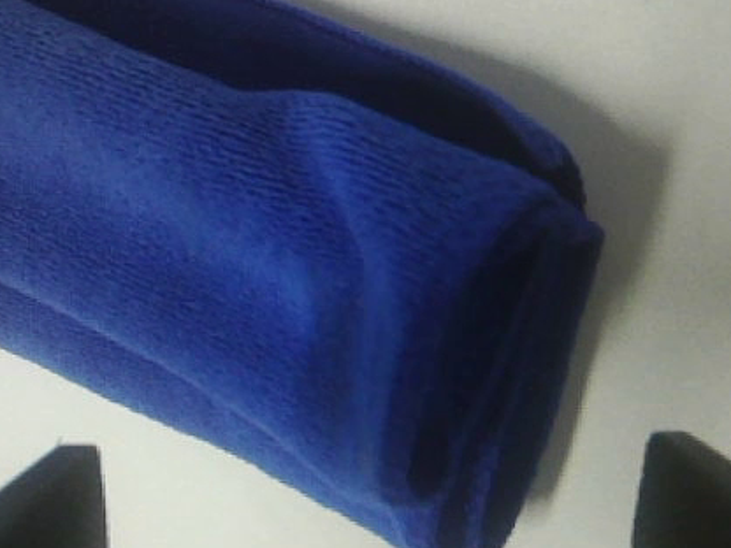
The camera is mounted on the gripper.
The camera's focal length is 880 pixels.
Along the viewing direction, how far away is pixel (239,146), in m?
about 0.140 metres
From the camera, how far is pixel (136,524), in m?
about 0.241 metres
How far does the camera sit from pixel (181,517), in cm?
about 23.1 centimetres
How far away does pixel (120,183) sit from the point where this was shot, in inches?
about 5.9 inches
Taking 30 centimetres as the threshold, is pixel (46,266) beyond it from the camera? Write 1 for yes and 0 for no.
0
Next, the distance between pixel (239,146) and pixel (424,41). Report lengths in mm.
about 43 millimetres
